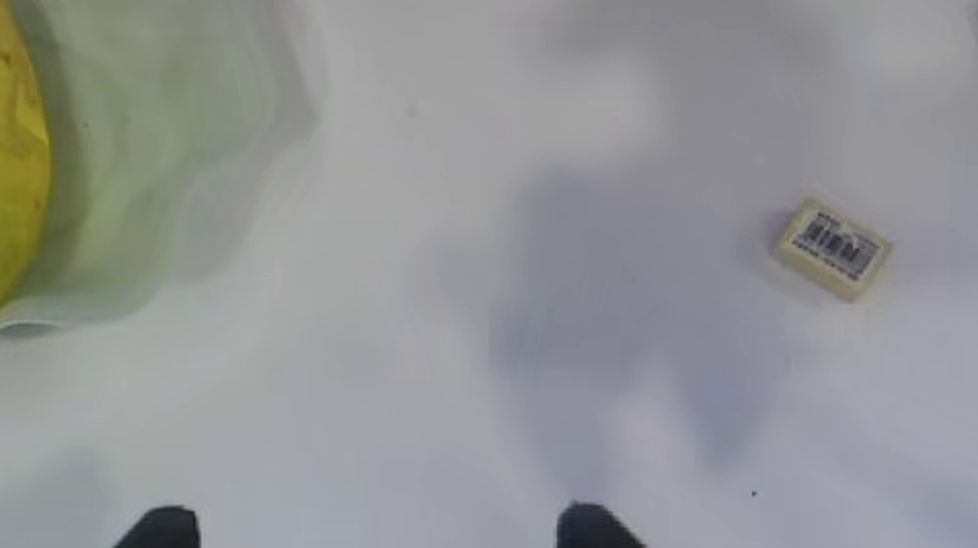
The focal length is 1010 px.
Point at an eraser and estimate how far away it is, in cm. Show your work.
Location: (824, 245)
Edge pixels: (814, 282), (851, 220)
Apparent size = √((851 - 814)² + (282 - 220)²) = 72 px
Actual size ≈ 2.4 cm
Distance from the camera = focal length · actual size / apparent size = 1010 · 2.4 / 72 = 33.7 cm
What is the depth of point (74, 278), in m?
0.364
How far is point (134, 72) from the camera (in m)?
0.390
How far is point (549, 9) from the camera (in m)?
0.393
